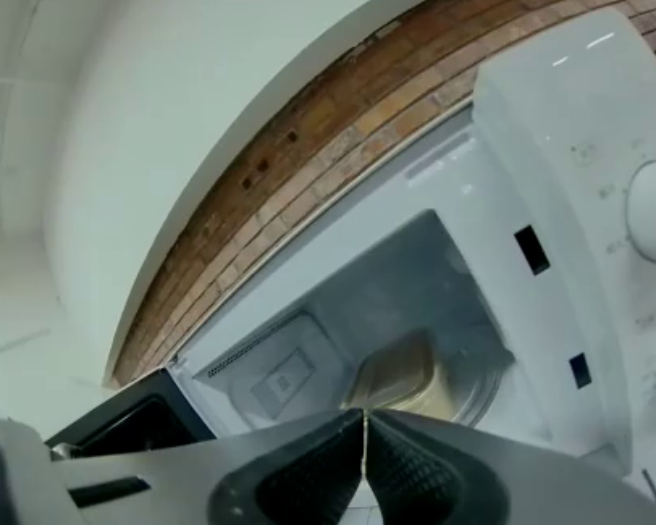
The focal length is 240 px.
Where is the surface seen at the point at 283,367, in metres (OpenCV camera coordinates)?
(-0.074, 0.166, 0.369)

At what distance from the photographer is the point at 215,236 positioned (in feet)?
2.658

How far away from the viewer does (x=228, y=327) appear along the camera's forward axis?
0.607 feet

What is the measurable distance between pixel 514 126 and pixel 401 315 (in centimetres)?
35.9

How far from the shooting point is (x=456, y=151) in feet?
0.329

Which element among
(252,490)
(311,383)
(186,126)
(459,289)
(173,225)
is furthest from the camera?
(173,225)

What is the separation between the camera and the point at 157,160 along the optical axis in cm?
67.2

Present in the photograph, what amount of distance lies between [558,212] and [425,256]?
0.976 feet

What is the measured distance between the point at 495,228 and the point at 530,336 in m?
0.061

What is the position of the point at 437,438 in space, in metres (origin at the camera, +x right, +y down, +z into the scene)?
(0.035, 0.058, 0.063)

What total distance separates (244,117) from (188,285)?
26.49 inches

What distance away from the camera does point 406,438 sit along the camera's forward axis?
2.60 inches

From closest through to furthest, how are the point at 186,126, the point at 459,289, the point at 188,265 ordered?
the point at 459,289
the point at 186,126
the point at 188,265

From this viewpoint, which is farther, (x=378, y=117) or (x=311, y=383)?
(x=378, y=117)

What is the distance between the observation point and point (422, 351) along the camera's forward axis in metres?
0.230

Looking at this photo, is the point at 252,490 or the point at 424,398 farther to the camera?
the point at 424,398

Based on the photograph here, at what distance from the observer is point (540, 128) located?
6.2 centimetres

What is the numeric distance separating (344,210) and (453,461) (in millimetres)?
118

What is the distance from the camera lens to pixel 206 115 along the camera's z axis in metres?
0.573

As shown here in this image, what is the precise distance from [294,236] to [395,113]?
1.733 feet

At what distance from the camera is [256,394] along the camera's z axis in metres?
0.300

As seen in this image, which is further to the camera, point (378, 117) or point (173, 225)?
point (173, 225)

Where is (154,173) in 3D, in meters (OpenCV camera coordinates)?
(-0.544, -0.286, 0.688)
